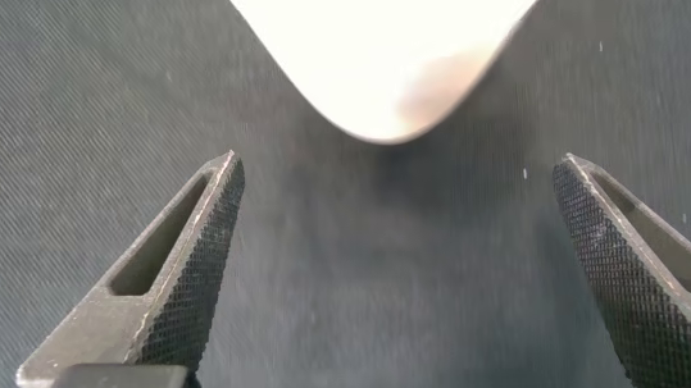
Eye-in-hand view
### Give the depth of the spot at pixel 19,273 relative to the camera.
18.6 centimetres.

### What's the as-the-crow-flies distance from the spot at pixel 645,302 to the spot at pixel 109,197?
19.9 centimetres.

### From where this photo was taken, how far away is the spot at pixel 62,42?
20.5 centimetres.

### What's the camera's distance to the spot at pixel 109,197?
18.8 centimetres.

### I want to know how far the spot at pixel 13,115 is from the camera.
20.0 centimetres.

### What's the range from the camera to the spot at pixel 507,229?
16.7 centimetres.

